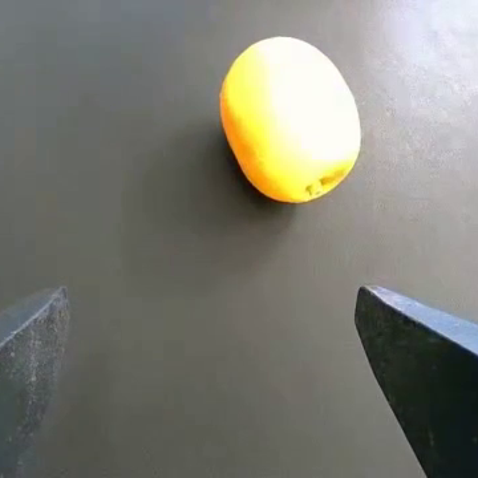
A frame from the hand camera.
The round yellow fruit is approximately 56 mm in width.
